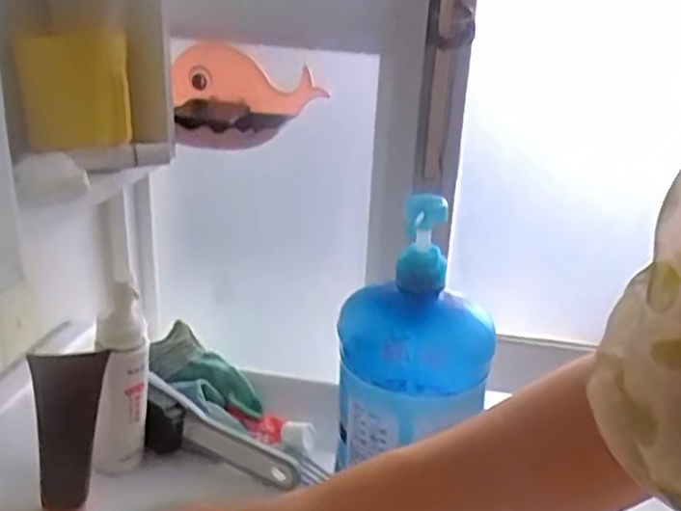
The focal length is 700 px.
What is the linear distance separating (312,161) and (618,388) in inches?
17.26

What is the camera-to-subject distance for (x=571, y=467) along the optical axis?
1.272 ft

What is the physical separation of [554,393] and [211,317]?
0.437m

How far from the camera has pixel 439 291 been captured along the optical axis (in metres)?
0.503

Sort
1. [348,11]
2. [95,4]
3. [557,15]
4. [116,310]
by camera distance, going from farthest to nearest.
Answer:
[557,15] > [348,11] > [116,310] > [95,4]

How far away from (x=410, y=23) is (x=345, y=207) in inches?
8.31

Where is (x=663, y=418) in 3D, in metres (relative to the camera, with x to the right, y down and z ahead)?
(0.138, 0.070, 0.302)

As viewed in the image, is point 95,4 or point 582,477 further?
point 95,4

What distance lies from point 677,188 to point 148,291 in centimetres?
69.2

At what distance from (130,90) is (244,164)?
15.4cm

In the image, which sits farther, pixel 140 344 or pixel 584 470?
pixel 140 344

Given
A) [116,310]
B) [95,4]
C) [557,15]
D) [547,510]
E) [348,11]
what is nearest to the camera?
[547,510]

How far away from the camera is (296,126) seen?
2.253 feet

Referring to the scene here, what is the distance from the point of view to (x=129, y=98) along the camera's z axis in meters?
0.720

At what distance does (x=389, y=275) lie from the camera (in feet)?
2.410

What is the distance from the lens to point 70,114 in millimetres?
660

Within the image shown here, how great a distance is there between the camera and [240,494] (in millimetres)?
598

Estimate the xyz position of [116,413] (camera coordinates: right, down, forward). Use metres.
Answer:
(-0.182, 0.128, 0.571)

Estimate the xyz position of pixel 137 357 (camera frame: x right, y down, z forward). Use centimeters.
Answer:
(-16.2, 8.1, 56.3)

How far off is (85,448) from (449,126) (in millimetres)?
445

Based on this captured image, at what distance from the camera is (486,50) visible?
0.710m

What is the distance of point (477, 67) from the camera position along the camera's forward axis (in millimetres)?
706
